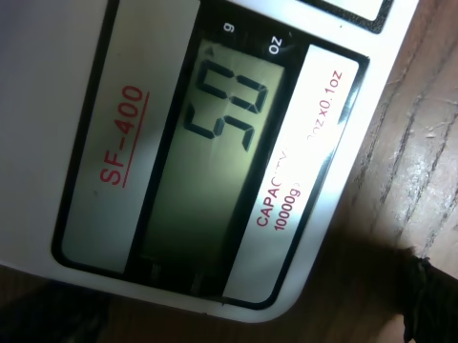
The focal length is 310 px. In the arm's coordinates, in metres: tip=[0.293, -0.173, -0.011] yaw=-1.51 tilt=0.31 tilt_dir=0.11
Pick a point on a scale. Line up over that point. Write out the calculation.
Scale: pixel (162, 118)
Where the gripper would land: (255, 281)
Gap right in the picture ≈ -0.020 m
Gap up in the picture ≈ 0.049 m
Picture right, in the arm's axes = (cos(yaw), sin(yaw)) = (cos(-1.51), sin(-1.51)) = (0.061, -0.998)
Picture up, in the arm's axes = (-sin(yaw), cos(yaw)) = (0.998, 0.061)
Move = gap right * picture right + gap up * picture up = -0.020 * (0.061, -0.998) + 0.049 * (0.998, 0.061) = (0.048, 0.023) m
Goal = tip + move = (0.293, -0.173) + (0.048, 0.023) = (0.341, -0.150) m
Distance to move = sqrt(0.048^2 + 0.023^2) = 0.053 m
Already lined up (within 0.02 m)? 0.053 >= 0.02, so no
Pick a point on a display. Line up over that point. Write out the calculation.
Display: pixel (225, 110)
Where the gripper would land: (255, 281)
Gap right in the picture ≈ -0.007 m
Gap up in the picture ≈ 0.052 m
Picture right, in the arm's axes = (cos(yaw), sin(yaw)) = (cos(-1.51), sin(-1.51)) = (0.061, -0.998)
Picture up, in the arm's axes = (-sin(yaw), cos(yaw)) = (0.998, 0.061)
Move = gap right * picture right + gap up * picture up = -0.007 * (0.061, -0.998) + 0.052 * (0.998, 0.061) = (0.051, 0.010) m
Goal = tip + move = (0.293, -0.173) + (0.051, 0.010) = (0.344, -0.163) m
Distance to move = sqrt(0.051^2 + 0.010^2) = 0.052 m
Already lined up (within 0.02 m)? 0.052 >= 0.02, so no
